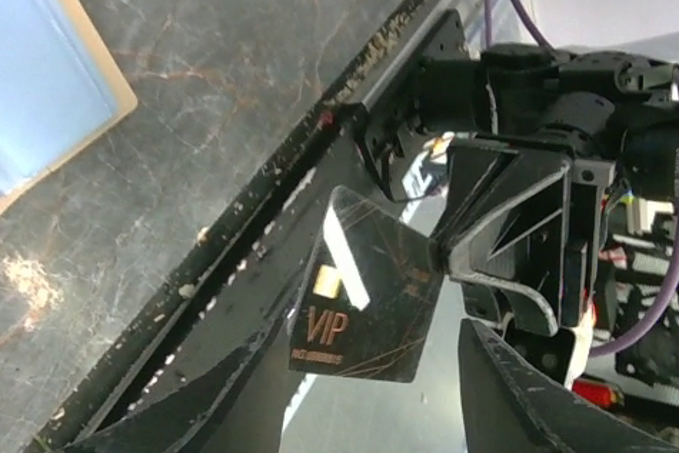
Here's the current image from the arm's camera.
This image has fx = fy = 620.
The thin credit card near <372, 283> sits 50 millimetres from the gripper's fingertips.
